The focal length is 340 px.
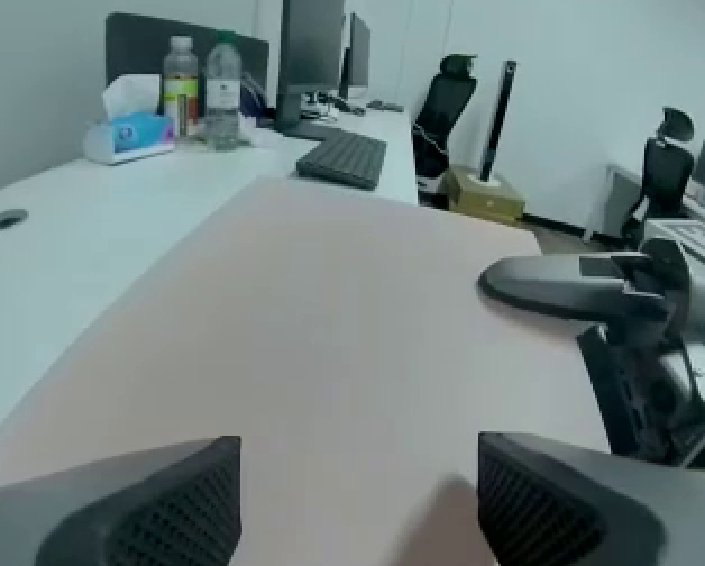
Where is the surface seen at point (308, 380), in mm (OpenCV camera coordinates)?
(-15, 33, 112)

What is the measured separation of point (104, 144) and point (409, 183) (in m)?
0.53

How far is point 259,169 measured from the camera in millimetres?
537

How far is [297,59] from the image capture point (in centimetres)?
60.1

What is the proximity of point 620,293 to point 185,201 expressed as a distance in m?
0.44

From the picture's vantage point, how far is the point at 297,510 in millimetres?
85

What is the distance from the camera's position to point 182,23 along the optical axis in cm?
59.7

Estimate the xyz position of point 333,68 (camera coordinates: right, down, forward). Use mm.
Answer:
(-60, -645, 910)

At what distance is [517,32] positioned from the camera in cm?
194.5

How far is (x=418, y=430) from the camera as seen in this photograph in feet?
0.34

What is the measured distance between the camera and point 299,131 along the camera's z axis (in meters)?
0.82

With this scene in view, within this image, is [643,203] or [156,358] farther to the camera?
[643,203]

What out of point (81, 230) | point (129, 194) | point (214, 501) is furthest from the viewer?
point (129, 194)

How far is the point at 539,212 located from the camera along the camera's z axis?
8.545 ft

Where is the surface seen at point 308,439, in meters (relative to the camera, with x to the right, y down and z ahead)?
(-0.014, 0.049, 0.100)

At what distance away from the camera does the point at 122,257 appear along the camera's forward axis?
0.900ft

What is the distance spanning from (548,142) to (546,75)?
0.52m

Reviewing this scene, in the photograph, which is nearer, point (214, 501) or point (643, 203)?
point (214, 501)

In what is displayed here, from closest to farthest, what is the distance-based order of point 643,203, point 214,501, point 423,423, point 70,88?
point 214,501 → point 423,423 → point 70,88 → point 643,203

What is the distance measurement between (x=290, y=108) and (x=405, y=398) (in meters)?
0.88

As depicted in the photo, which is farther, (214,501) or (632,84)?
(632,84)

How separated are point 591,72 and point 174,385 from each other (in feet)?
10.18

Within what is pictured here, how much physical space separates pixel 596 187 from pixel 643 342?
3.06 metres
